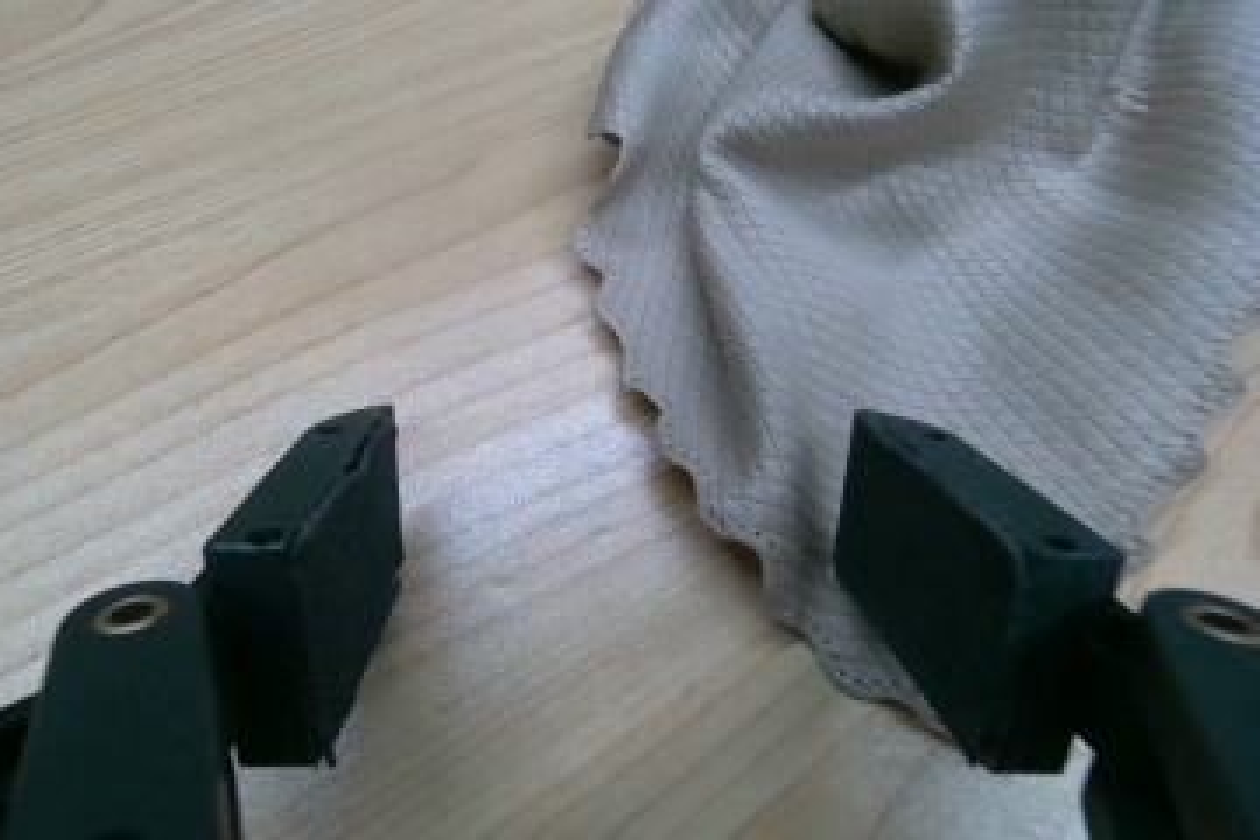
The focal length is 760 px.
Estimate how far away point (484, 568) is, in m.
0.106
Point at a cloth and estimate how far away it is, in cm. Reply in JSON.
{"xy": [943, 225], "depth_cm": 12.5}
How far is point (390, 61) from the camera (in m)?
0.163
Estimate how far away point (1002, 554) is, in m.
0.065
